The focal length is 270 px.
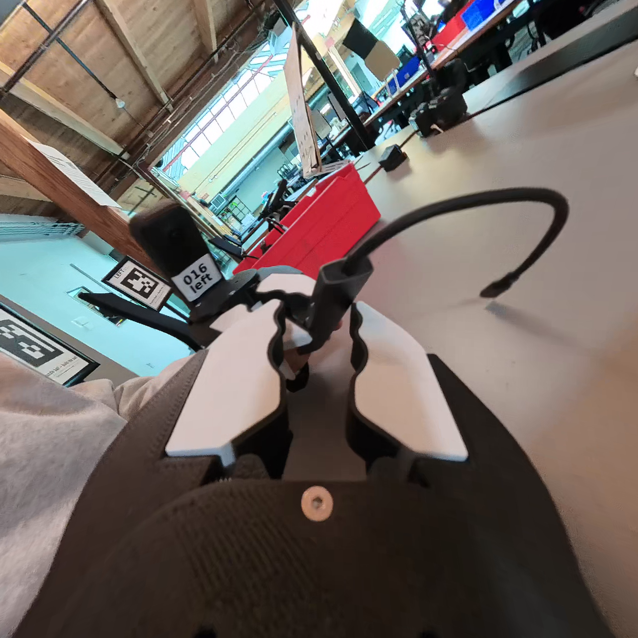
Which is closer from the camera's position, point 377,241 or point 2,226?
point 377,241

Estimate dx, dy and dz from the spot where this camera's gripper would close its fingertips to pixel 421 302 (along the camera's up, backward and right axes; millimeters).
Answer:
(9, -104, 96)

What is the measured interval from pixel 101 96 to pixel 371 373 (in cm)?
589.8

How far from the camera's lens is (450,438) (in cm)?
6.7

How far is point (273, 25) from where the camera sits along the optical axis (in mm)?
4753

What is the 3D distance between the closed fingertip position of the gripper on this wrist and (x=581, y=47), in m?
0.58

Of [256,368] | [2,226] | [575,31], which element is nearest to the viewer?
[256,368]

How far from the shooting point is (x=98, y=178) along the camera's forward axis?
15.934 feet

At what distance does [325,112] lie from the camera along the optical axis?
16.377 feet

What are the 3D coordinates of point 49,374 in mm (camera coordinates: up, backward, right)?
(-139, -670, -674)

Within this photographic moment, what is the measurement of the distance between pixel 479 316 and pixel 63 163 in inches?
88.13

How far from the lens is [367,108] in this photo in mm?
4434

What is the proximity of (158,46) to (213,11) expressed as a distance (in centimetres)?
109.4

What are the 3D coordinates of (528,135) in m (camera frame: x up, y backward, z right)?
(0.219, -0.319, 0.249)

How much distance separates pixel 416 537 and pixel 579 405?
129 millimetres

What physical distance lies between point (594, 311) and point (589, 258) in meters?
0.04

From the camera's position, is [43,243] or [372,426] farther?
[43,243]

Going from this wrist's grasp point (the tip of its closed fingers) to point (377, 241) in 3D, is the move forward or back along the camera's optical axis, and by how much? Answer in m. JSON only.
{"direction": "back", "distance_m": 0.044}

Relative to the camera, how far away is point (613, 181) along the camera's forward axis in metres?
0.19

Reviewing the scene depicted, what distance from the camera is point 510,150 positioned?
323 mm

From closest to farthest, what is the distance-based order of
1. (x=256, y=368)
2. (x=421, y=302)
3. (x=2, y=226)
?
(x=256, y=368) → (x=421, y=302) → (x=2, y=226)

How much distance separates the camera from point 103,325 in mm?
3889

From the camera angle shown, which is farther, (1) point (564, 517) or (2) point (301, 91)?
(2) point (301, 91)

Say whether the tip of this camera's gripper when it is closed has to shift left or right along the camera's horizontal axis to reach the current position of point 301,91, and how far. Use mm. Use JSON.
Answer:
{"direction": "left", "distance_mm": 65}

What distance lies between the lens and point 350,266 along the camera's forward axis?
105mm

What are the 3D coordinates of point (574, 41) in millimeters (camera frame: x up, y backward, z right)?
(426, -410, 391)

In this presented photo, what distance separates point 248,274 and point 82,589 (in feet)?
0.74
